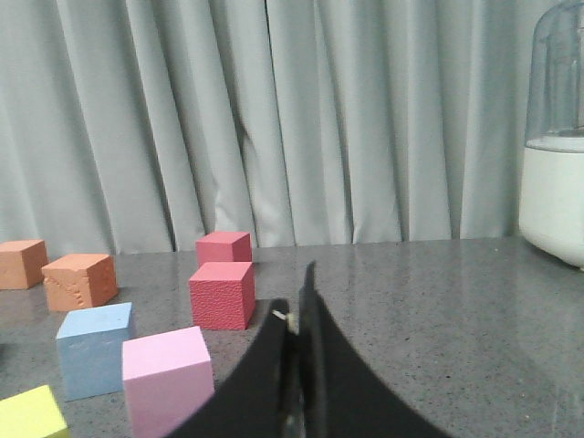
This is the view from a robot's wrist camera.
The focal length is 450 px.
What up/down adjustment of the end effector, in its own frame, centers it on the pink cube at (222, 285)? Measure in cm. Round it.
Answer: down: 18 centimeters
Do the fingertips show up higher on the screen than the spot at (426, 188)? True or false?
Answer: false
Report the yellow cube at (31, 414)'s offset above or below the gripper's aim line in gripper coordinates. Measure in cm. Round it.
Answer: down: 15 centimeters
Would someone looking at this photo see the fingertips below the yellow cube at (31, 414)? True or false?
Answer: false
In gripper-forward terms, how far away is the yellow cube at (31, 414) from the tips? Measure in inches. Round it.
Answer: 5 inches
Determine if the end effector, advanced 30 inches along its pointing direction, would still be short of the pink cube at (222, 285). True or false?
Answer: false
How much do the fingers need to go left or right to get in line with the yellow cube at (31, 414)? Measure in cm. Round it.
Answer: left: 17 centimeters
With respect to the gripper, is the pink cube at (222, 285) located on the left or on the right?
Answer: left
